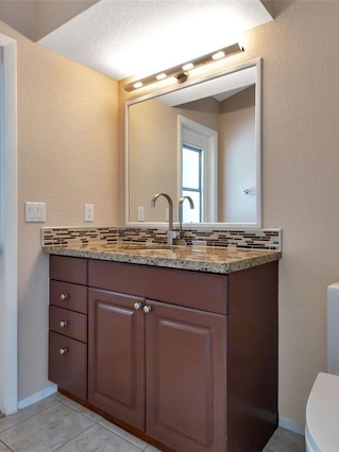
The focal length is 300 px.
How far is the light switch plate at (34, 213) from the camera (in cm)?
169.7
